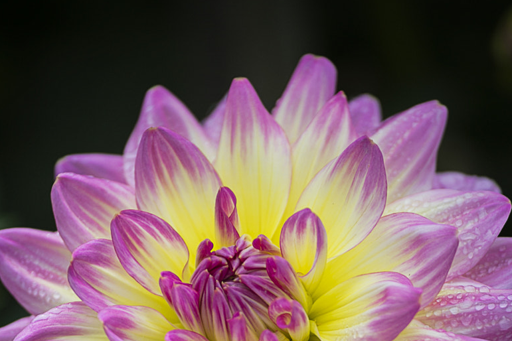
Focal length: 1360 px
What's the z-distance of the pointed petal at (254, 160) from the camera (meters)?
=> approx. 0.246 m
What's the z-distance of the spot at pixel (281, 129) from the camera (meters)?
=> approx. 0.247 m
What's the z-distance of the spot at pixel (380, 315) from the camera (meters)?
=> approx. 0.222 m
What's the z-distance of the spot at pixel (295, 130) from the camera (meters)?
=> approx. 0.254 m
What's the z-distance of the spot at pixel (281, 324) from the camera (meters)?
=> approx. 0.238 m
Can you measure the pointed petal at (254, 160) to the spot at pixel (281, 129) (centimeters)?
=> approx. 0.8 cm
